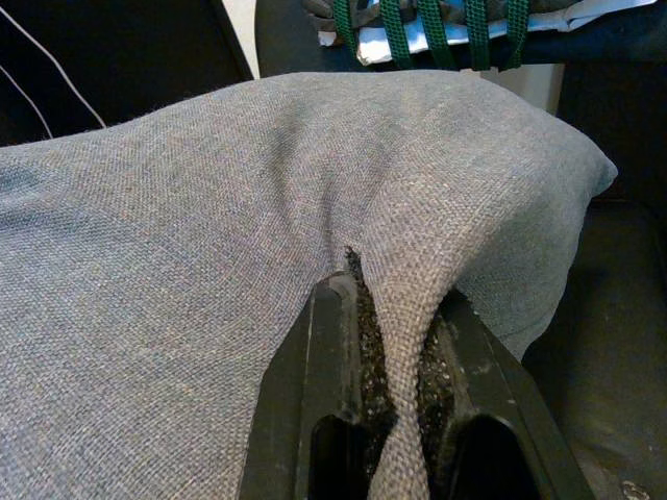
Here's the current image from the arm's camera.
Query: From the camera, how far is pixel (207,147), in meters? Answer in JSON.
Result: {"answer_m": 0.125}
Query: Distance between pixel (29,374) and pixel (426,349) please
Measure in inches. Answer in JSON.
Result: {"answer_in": 2.9}
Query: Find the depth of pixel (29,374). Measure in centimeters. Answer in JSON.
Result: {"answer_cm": 8.1}
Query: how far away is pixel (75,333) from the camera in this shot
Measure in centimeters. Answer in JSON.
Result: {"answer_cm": 8.8}
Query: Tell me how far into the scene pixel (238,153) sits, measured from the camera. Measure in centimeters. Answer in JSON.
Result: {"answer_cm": 12.4}
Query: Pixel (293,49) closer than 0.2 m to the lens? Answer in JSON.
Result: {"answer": false}
